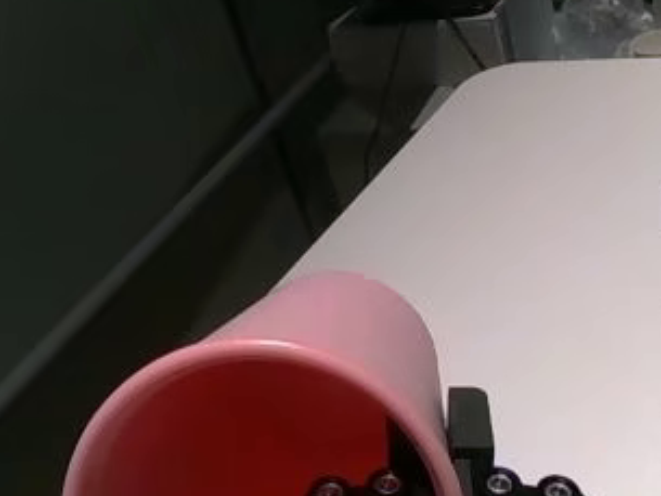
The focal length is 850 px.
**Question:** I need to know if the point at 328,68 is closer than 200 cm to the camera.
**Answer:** yes

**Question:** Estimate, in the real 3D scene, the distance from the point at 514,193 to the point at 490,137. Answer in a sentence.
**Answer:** The 3D distance between the point at 514,193 and the point at 490,137 comes to 9.8 cm.

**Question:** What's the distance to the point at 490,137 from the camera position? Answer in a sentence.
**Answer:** The point at 490,137 sits 67.7 cm from the camera.

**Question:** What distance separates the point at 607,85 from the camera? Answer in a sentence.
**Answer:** Along the camera's viewing axis, the point at 607,85 is 69.7 cm out.

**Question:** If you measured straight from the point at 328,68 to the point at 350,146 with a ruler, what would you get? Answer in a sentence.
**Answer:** Taking depth into account, the point at 328,68 and the point at 350,146 are 13.8 cm apart.

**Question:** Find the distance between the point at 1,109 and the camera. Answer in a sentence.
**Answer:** Along the camera's viewing axis, the point at 1,109 is 96.4 cm out.

